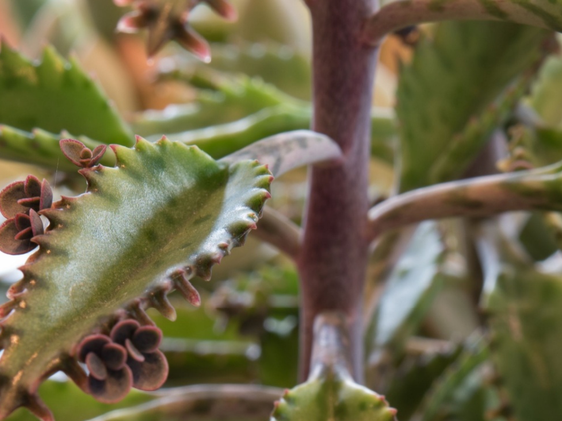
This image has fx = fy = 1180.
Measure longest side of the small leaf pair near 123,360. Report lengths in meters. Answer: 0.011
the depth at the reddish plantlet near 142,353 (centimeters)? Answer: 14.4
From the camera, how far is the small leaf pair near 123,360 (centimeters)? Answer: 14.1
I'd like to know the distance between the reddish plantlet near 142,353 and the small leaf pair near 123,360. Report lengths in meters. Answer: 0.004
